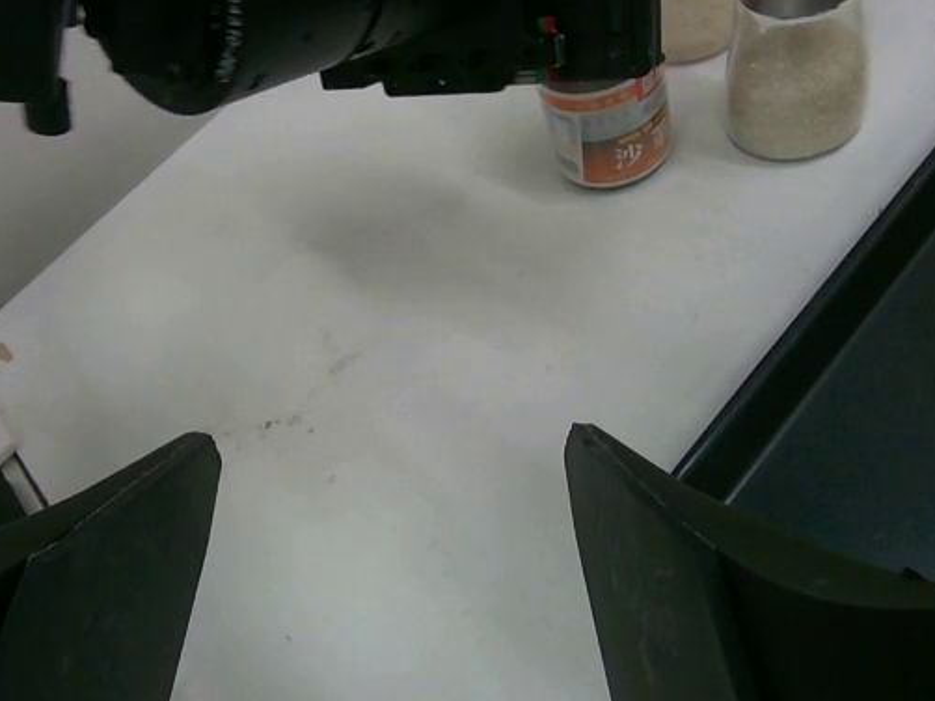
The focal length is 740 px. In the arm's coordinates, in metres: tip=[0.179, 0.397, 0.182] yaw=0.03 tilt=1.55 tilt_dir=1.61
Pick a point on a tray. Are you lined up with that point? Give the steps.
Tray: pixel (861, 440)
Going straight down, the gripper lands at: (560, 660)
Error right in the image: about 0.124 m
Error up in the image: about 0.064 m
Image right, in the arm's axes = (cos(yaw), sin(yaw)) = (cos(0.03), sin(0.03)) = (1.000, 0.030)
Image up, in the arm's axes = (-sin(yaw), cos(yaw)) = (-0.030, 1.000)
Move = error right * image right + error up * image up = 0.124 * (1.000, 0.030) + 0.064 * (-0.030, 1.000) = (0.122, 0.068) m
Target = tip + move = (0.179, 0.397) + (0.122, 0.068) = (0.301, 0.465) m
Length of the move = sqrt(0.122^2 + 0.068^2) = 0.140 m
Lined up (within 0.02 m)? 0.140 >= 0.02, so no
